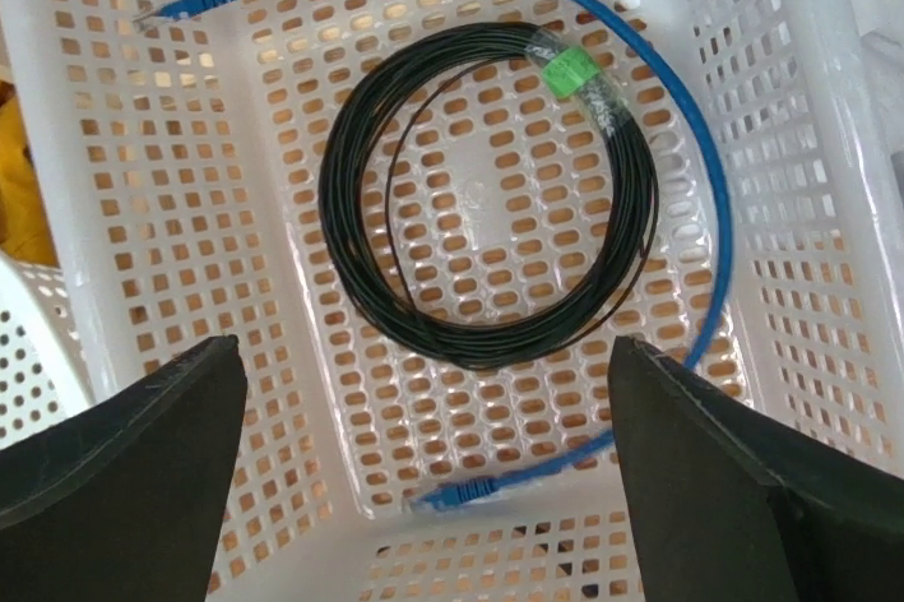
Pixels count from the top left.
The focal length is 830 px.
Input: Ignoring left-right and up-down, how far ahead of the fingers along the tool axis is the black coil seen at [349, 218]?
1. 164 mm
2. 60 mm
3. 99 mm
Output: 1.
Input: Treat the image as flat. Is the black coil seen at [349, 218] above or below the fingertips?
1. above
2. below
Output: 1.
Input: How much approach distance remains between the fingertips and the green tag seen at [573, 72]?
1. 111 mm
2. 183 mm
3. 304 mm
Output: 2.
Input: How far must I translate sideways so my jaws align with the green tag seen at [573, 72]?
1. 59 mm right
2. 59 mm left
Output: 1.
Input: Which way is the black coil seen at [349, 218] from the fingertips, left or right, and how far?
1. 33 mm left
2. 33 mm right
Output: 1.
